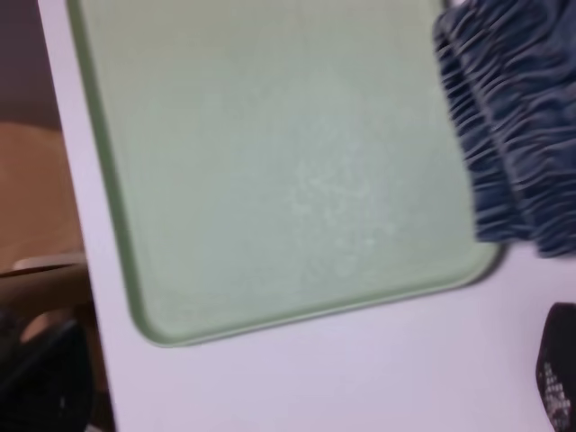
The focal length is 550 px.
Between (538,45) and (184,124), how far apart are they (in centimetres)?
23.5

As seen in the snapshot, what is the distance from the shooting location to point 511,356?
0.316m

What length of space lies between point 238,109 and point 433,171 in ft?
0.456

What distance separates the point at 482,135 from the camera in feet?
0.934

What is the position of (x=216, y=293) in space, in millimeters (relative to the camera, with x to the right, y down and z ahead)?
(-50, 57, 387)

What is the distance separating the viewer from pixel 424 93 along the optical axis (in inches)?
12.94

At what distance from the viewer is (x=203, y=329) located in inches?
15.38

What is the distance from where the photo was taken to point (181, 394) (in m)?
0.402

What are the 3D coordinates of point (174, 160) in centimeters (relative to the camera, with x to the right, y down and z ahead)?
(-8.3, -3.9, 40.0)

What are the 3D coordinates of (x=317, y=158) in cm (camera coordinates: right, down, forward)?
(1.9, -3.6, 35.7)

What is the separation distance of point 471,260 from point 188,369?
0.214 m

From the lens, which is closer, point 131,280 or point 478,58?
point 478,58

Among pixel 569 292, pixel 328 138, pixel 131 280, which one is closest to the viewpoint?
pixel 569 292

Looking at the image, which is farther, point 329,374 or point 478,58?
point 329,374

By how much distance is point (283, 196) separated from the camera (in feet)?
1.202

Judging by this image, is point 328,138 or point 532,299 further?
point 328,138

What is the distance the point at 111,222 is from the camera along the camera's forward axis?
0.425m

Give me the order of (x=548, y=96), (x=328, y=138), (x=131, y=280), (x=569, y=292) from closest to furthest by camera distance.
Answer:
(x=548, y=96)
(x=569, y=292)
(x=328, y=138)
(x=131, y=280)

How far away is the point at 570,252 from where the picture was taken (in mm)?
281

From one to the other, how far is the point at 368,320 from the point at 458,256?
0.070m

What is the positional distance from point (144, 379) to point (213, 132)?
0.629 feet

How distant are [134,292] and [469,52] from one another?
282 mm

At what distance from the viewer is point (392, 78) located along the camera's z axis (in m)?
0.336
